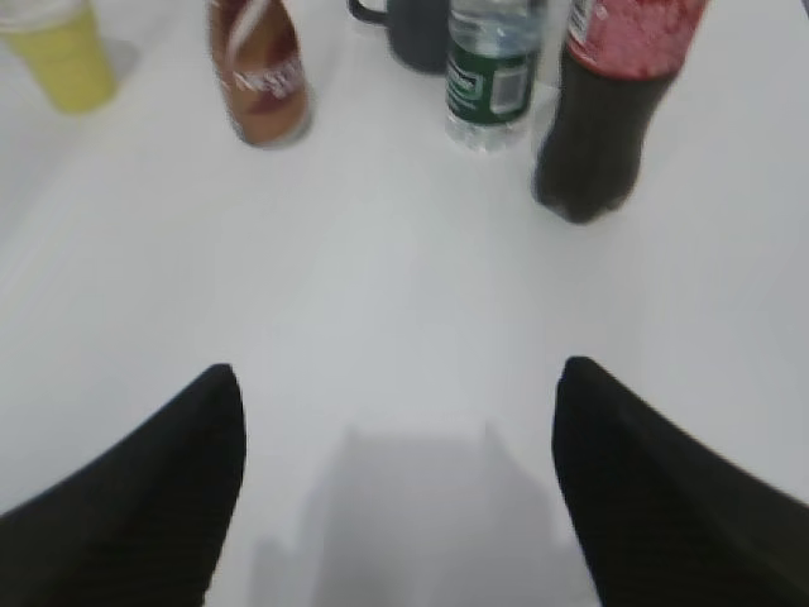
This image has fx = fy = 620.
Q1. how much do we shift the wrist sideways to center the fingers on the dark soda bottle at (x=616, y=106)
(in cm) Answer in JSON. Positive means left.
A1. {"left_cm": -10}

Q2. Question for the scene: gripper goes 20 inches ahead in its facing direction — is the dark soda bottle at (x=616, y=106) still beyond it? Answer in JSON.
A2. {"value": false}

